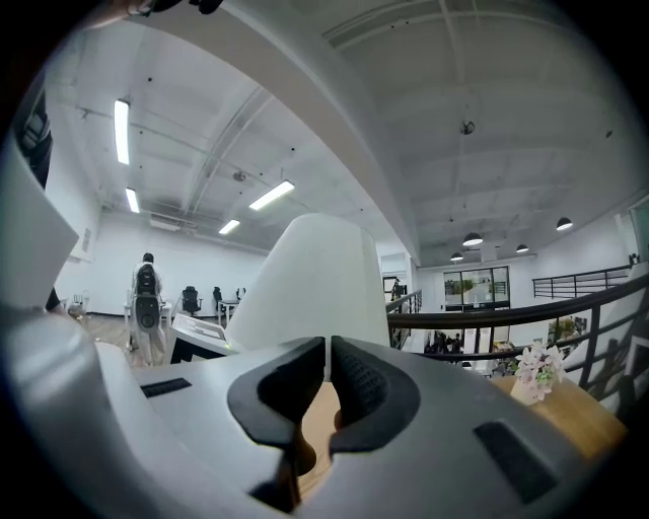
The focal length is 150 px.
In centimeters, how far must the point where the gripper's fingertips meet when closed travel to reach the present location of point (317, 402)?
60.6

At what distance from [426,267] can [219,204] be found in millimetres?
8900

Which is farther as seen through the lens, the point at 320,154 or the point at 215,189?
the point at 215,189

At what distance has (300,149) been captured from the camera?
2.698 metres

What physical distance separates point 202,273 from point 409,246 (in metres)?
7.173

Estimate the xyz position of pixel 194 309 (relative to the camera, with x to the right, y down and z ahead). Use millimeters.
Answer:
(-4660, 1683, 4234)

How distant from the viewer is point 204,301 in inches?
190.51

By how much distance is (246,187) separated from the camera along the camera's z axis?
375.0 centimetres

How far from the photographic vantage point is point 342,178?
362.4cm

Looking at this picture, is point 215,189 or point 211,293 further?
point 211,293

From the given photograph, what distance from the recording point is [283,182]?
246.2cm

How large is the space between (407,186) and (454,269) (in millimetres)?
5084

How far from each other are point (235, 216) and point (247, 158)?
125.78 inches

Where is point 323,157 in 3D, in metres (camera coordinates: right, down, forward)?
(-0.090, -2.219, 2.929)

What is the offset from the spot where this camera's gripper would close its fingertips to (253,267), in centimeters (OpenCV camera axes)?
(-346.5, 21.4, 659.2)

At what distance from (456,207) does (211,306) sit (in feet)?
30.889

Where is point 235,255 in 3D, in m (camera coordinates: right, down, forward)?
(-4.050, -0.237, 6.164)

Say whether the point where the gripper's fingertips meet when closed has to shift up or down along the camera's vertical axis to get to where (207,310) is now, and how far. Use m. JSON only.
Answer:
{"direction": "down", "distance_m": 1.831}

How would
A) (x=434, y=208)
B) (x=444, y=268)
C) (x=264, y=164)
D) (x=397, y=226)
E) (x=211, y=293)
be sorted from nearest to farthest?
(x=397, y=226), (x=264, y=164), (x=434, y=208), (x=211, y=293), (x=444, y=268)

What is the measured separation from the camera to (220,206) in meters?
4.545

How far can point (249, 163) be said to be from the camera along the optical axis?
2.939 metres

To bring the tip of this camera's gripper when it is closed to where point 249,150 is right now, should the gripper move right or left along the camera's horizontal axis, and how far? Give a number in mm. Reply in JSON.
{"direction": "left", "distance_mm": 1607}

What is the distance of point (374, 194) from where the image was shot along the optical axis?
5.508ft

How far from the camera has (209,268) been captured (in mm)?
5225

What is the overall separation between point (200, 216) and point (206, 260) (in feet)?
5.605

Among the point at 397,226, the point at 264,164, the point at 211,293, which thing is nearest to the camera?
the point at 397,226

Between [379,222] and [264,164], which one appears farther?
[379,222]
